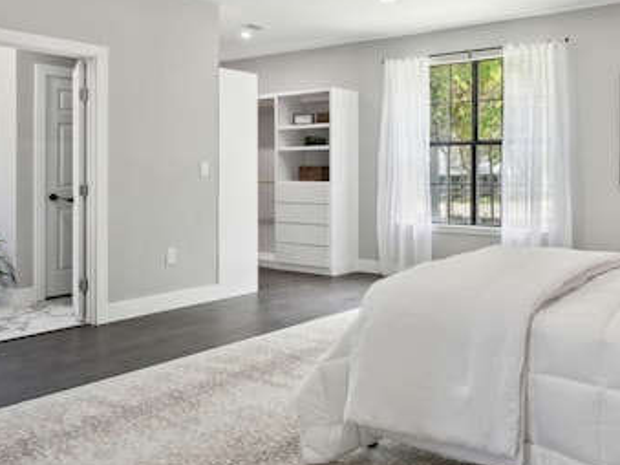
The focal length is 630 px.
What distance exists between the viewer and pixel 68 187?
5.85m

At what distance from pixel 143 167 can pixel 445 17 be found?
2965 mm

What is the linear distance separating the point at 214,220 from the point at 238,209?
1.04ft

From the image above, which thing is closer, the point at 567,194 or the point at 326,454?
the point at 326,454

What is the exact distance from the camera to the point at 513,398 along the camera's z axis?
6.58 ft

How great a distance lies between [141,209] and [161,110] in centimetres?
80

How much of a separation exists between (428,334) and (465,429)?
1.08 ft

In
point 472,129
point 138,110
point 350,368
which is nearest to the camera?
point 350,368

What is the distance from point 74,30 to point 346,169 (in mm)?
3136

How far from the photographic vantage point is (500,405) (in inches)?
79.7

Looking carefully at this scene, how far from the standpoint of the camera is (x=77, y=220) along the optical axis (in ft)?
16.1

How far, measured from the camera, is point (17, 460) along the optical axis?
105 inches

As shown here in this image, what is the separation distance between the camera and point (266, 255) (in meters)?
7.72

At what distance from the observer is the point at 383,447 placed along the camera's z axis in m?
2.63

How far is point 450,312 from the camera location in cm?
220

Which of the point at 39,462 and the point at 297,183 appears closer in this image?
the point at 39,462

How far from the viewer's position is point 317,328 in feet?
15.0

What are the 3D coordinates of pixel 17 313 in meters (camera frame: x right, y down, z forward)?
(-2.25, 0.61, 5.34)

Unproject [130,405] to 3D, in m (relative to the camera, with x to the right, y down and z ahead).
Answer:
(-0.83, 0.80, 3.20)

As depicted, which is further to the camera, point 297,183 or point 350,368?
point 297,183

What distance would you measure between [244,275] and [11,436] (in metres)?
3.16

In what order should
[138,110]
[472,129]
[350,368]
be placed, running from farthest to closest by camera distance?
[472,129]
[138,110]
[350,368]

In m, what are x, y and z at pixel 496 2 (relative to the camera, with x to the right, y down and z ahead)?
(1.57, -1.93, 5.05)
